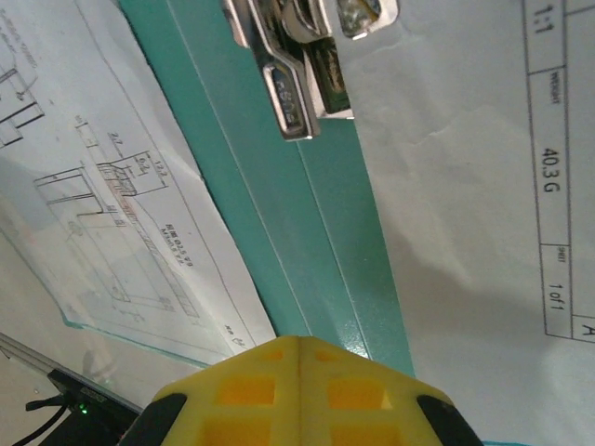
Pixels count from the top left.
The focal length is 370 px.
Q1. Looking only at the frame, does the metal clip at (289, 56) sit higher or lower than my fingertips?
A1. Higher

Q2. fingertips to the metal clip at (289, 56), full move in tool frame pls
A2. Left 0.3 cm, up 7.0 cm, forward 0.6 cm

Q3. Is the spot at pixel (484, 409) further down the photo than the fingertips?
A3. Yes

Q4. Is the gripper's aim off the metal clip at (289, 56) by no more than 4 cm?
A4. No

